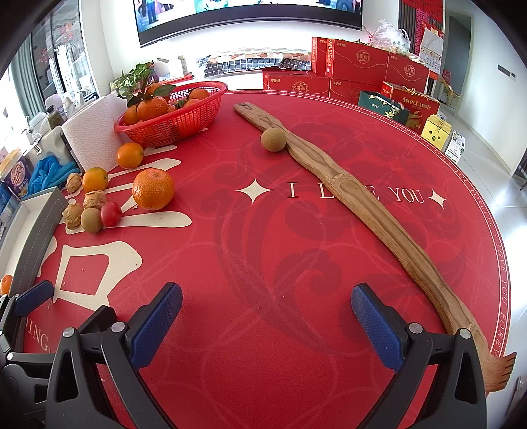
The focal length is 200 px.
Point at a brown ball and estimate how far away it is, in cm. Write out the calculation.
Location: (273, 137)
Edges: (260, 140), (286, 140)
Apparent span = 286 - 260 = 26 px
True span ~ 2.5 cm
Depth = focal length * true span / apparent span = 200 * 2.5 / 26 = 19.2 cm
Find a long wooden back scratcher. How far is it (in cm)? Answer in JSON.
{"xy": [385, 221], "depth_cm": 13.1}
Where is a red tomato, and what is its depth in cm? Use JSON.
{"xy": [110, 212], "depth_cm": 14.1}
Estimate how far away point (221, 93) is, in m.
0.205
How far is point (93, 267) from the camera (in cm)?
12.6
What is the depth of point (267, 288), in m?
0.117
